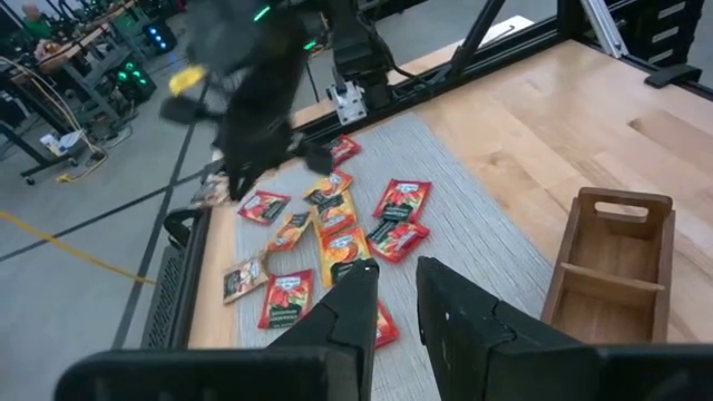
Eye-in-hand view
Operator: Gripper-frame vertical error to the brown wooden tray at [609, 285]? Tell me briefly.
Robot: The gripper should go 4.3 in down.
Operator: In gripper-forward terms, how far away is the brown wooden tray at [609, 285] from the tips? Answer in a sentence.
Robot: The remaining forward travel before the fingers are even with the brown wooden tray at [609, 285] is 6.2 in.
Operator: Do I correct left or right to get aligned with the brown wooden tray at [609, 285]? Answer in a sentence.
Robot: To center on the brown wooden tray at [609, 285], the arm must translate right.
